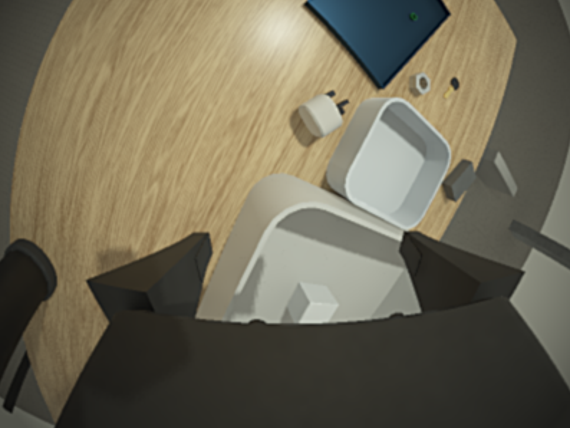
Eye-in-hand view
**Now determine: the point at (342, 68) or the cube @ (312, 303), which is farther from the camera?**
cube @ (312, 303)

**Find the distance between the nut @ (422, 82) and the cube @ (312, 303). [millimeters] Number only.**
311

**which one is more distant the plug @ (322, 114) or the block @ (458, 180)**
block

